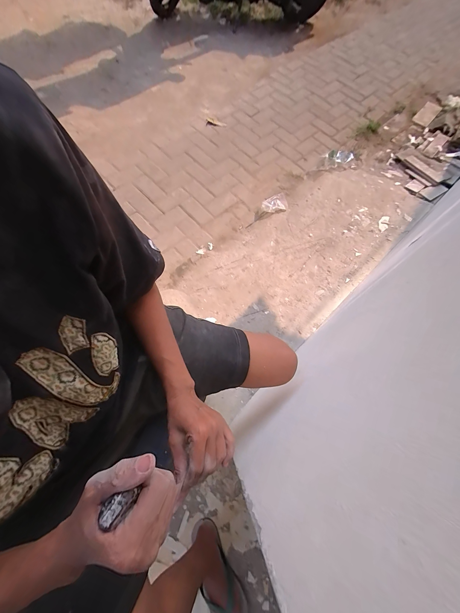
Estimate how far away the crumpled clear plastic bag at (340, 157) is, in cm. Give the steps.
Endpoints: (327, 155), (353, 157)
True span ≈ 17.8 cm
Span in the image = sqrt((353 - 327)^2 + (157 - 155)^2) = 26 px
Focal length ≈ 230 px
Depth = focal length * true span / span in the image = 230 * 17.8 / 26 = 157.5 cm
